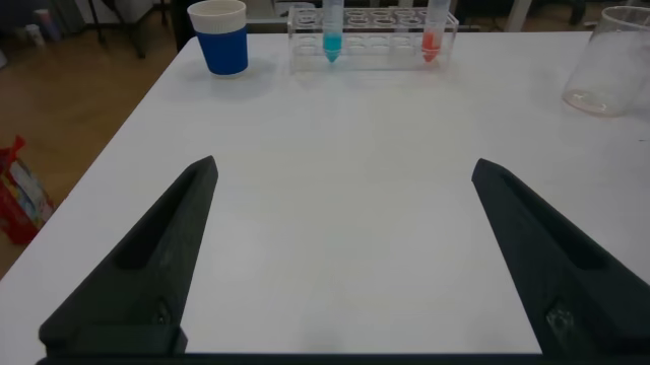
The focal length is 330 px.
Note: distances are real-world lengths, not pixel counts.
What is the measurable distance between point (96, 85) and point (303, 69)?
6.778 feet

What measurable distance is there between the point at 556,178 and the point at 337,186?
0.721 ft

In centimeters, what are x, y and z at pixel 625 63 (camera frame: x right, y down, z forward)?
(33.8, -13.1, 36.0)

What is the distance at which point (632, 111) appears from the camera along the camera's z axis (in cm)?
41.6

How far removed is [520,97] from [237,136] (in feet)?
1.239

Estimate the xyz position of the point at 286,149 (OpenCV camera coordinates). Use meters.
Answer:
(-0.036, -0.035, 0.360)

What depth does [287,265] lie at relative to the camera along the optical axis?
10.08 inches

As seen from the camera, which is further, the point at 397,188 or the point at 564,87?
the point at 564,87

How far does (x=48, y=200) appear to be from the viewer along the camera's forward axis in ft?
3.894

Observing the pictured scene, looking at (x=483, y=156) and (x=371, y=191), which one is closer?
(x=371, y=191)

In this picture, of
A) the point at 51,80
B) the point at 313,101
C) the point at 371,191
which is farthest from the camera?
the point at 51,80

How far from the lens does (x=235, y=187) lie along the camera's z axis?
31.9 cm

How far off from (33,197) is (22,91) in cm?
133.9

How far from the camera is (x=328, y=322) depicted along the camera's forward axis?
224mm

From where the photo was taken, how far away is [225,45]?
441mm

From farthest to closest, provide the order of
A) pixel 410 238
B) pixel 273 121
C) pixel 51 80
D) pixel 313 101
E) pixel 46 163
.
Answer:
pixel 51 80
pixel 46 163
pixel 313 101
pixel 273 121
pixel 410 238

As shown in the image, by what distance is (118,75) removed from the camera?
2.098 metres

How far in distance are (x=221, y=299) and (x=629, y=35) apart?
0.480 m

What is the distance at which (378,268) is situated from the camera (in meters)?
0.254

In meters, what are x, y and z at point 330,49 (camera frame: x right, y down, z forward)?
(0.016, -0.192, 0.474)

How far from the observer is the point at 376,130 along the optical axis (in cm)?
38.7

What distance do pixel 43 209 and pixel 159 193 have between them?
115.4 centimetres

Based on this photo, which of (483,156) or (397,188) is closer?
(397,188)
